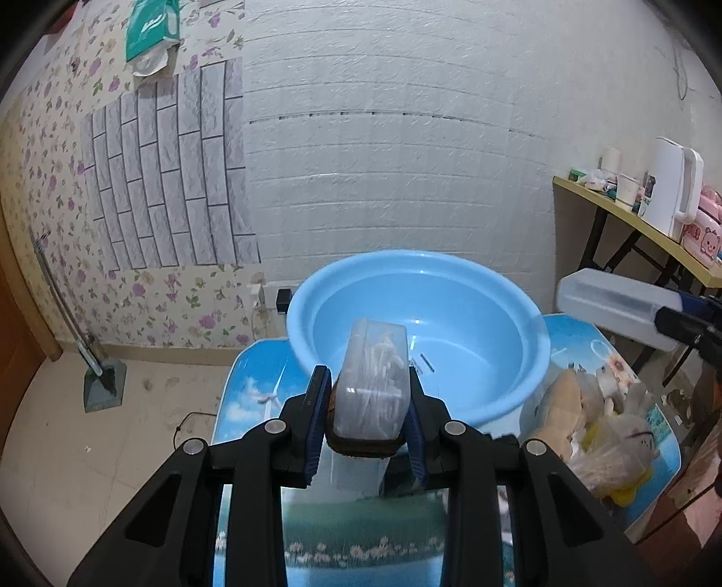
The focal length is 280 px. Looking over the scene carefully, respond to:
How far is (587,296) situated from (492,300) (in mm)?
153

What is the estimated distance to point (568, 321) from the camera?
383 millimetres

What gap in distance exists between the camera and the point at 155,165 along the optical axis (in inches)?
21.53

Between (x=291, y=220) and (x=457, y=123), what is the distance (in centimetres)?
50.8

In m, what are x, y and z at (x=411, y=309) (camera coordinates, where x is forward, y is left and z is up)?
(0.365, -0.065, -0.010)

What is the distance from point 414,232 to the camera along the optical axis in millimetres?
747

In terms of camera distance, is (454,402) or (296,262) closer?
(454,402)

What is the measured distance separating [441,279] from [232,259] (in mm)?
642

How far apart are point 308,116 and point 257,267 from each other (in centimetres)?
44.8

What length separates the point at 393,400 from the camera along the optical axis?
0.090 meters

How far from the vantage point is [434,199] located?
2.268 ft

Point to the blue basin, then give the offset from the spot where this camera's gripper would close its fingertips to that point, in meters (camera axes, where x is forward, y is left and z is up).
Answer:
(420, 334), offset (0.230, -0.077, -0.008)

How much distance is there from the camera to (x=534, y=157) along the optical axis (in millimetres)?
608

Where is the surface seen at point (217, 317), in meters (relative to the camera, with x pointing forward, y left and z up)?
(0.874, 0.508, -0.053)

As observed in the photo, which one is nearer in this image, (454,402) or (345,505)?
(345,505)

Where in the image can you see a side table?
(631, 216)

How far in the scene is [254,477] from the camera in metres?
0.055

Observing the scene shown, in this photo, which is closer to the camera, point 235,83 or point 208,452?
point 208,452

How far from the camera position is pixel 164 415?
0.783 metres
